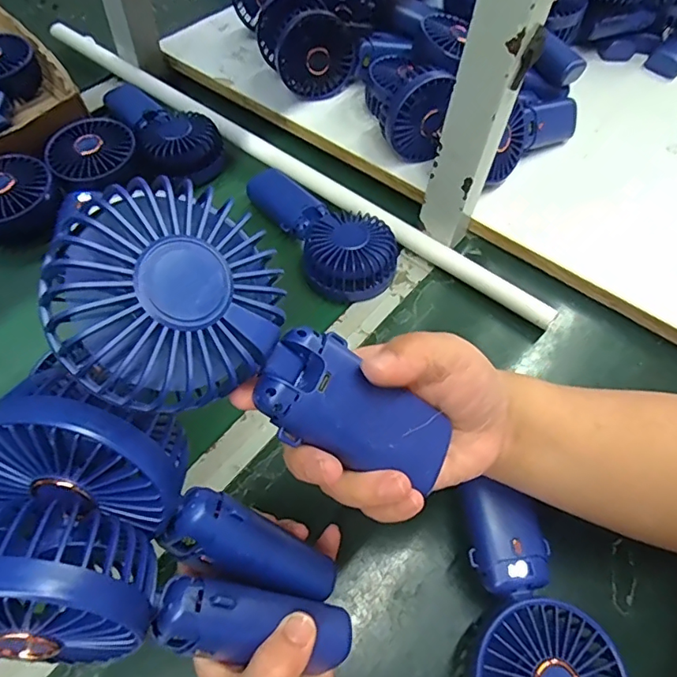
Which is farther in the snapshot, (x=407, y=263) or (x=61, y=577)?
(x=407, y=263)

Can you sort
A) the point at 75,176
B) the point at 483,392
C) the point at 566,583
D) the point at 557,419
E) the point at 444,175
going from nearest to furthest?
1. the point at 483,392
2. the point at 557,419
3. the point at 566,583
4. the point at 444,175
5. the point at 75,176

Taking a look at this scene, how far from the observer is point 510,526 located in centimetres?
32.9

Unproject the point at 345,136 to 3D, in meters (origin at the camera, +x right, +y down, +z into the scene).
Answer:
(0.007, -0.222, 0.572)

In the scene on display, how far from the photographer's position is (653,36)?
26.96 inches

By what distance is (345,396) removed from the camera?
0.22m

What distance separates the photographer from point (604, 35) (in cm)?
65.7

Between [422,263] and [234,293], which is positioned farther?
[422,263]

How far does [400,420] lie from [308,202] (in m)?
0.33

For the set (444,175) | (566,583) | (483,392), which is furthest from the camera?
(444,175)

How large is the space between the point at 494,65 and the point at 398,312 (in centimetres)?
20.6

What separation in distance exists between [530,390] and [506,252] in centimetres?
26.9

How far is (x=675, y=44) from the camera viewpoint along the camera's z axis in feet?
2.23

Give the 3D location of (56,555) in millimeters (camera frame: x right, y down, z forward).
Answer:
(-105, 80, 192)

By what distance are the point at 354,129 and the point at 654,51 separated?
1.415 ft

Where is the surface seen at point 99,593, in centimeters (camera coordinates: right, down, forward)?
(-8.9, 9.5, 19.4)

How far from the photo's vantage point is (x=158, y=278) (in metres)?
0.18

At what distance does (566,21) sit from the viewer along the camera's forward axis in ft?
1.98

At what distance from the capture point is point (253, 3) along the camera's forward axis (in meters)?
0.64

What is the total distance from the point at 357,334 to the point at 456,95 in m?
0.21

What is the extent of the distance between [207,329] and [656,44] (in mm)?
793

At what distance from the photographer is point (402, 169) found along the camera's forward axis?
0.54 metres

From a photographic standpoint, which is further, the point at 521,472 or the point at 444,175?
the point at 444,175
